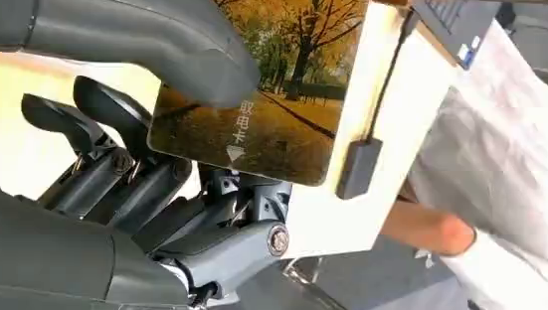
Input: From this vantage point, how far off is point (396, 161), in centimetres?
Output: Approx. 60.1 cm.
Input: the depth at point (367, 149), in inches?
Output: Approx. 19.5 in.
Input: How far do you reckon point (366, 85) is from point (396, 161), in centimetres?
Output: Approx. 17.4 cm.
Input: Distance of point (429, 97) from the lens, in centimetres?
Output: Approx. 59.4 cm.
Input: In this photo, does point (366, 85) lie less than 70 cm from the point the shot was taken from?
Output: Yes.
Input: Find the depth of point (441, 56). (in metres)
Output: Approx. 0.568 m.
